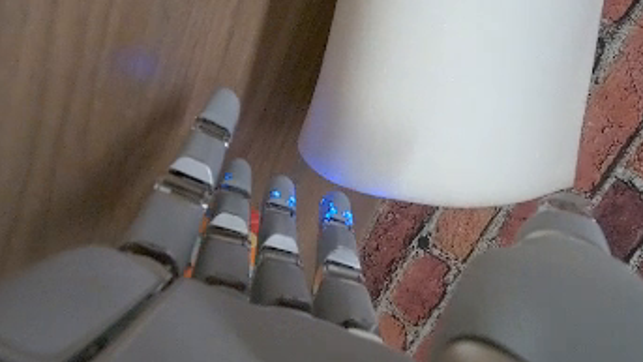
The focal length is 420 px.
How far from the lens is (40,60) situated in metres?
0.147

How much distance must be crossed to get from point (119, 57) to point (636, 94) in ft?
1.618

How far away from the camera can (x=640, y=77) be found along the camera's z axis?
0.434 m

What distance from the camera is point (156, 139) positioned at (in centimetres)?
20.4

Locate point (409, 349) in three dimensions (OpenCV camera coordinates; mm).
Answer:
(123, 217, 560)

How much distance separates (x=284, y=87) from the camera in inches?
10.41

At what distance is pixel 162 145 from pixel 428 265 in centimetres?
42.3

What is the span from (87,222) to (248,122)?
0.100 metres

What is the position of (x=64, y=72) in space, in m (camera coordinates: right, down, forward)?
(-0.091, -0.035, 0.155)

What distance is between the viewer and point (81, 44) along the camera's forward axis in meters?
0.155

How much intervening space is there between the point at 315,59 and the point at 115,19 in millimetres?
139

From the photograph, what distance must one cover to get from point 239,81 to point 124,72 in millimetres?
66

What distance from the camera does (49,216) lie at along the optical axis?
17.8cm

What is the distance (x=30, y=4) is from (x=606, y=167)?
1.681 feet

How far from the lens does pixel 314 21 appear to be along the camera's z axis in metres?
0.256

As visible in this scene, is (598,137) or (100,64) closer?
(100,64)

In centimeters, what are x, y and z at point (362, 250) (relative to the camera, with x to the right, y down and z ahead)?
(6.0, 9.3, 59.2)

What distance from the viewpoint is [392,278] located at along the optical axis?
0.571 m

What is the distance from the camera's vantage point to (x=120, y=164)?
0.194 m
